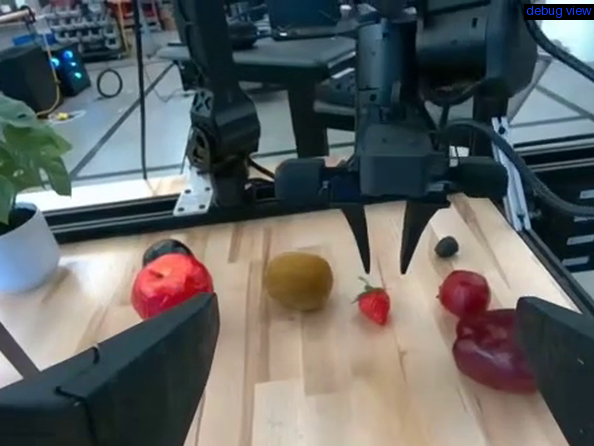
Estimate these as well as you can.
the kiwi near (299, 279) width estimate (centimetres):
7.2
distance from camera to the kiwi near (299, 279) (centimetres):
42.2
